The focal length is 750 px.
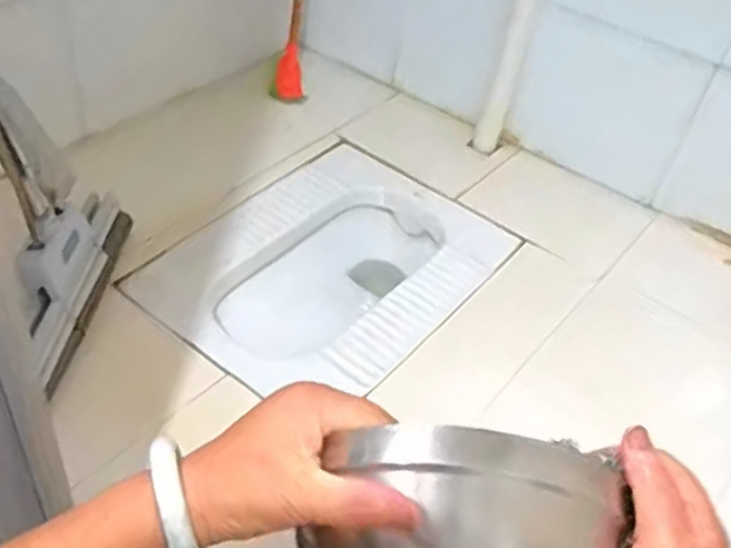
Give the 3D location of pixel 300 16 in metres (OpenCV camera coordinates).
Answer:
(-0.134, -0.527, 1.527)

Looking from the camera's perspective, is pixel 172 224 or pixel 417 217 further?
pixel 417 217

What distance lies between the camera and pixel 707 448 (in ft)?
3.570

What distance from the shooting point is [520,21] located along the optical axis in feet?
4.490

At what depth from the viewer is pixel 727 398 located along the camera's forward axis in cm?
115.4

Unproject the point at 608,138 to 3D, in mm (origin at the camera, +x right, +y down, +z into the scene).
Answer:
(452, -252, 1429)

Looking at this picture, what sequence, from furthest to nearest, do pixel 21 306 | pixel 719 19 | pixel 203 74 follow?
pixel 203 74, pixel 719 19, pixel 21 306

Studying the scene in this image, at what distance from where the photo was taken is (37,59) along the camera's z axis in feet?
4.088

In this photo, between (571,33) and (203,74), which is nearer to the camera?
(571,33)

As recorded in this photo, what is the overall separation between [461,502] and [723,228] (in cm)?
120.9

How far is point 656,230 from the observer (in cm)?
139.6

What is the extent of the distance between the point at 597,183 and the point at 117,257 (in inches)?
36.41

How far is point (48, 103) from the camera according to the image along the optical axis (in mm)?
1304

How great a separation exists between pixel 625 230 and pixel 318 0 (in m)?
0.750

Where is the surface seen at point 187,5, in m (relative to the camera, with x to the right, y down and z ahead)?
(-0.331, -0.500, 1.377)

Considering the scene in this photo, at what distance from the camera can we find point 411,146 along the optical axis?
149.4cm

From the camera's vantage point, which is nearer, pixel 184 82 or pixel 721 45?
pixel 721 45

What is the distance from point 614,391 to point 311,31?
93.1cm

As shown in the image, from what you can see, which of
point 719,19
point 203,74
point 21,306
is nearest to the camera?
point 21,306

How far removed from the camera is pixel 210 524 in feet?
1.170

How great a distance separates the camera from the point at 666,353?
3.923 feet

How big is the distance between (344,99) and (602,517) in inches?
50.68

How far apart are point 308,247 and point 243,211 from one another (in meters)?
0.155
